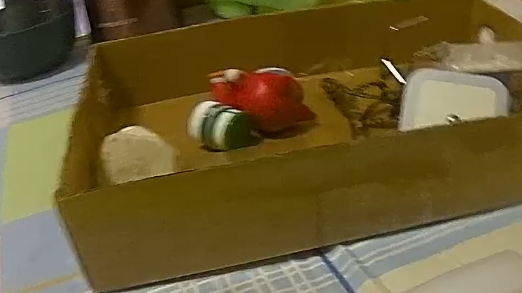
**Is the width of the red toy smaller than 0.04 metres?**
Nope.

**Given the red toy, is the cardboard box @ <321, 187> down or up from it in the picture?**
down

